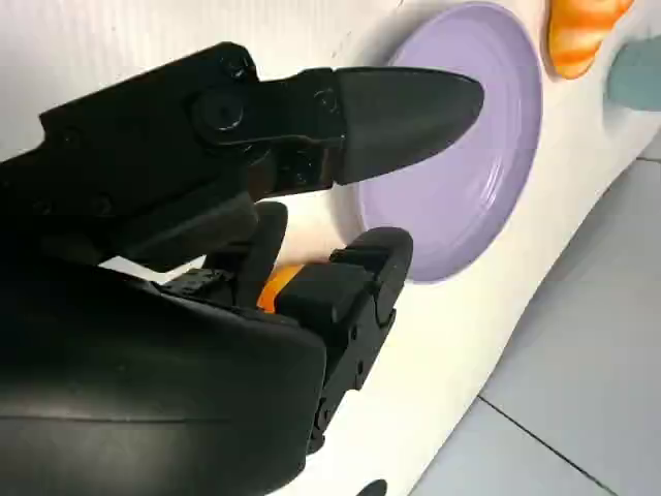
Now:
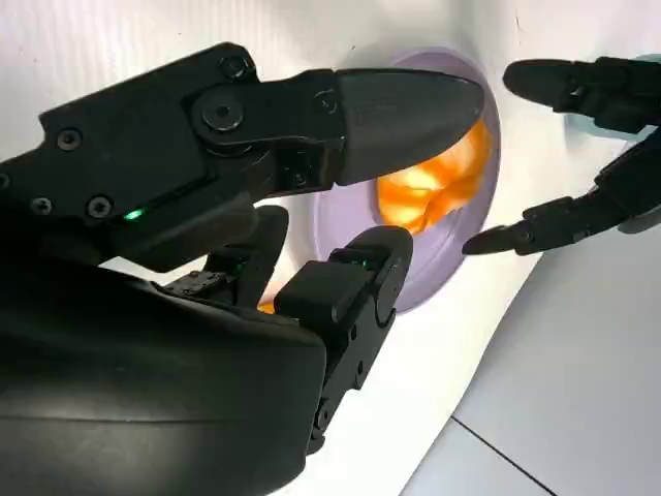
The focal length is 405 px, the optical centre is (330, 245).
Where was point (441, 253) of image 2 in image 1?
[476, 224]
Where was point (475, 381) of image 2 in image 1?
[502, 363]
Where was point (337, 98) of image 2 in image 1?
on the gripper
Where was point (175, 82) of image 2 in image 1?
on the gripper
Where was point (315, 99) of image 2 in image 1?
on the gripper
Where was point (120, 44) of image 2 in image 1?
out of view
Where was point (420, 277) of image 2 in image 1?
[455, 247]
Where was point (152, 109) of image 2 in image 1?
on the gripper
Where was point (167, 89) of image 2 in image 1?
on the gripper
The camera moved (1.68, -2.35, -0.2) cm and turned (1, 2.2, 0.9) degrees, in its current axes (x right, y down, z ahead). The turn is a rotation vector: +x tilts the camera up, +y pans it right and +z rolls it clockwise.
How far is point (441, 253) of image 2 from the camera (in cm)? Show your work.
In image 1: (476, 224)
Lens distortion: small
Without the rotation = (476, 224) rotated by (-1, -2.2, -0.9) degrees = (458, 229)
Disparity in y = 229 - 253 = -24 px
Pixels from centre = 229 - 245 = -16 px
Depth = (focal length × move down - pixels from centre × move ahead) / disparity = (405 × (-2.35) - (-16) × (-0.2)) / (-24) = (-951.75 - 3.2) / (-24) = -954.95 / (-24) = 39.8 cm
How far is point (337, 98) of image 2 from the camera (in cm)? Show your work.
In image 1: it moves with the camera, so can't triangulate
Depth by eye ≈ 8.5 cm
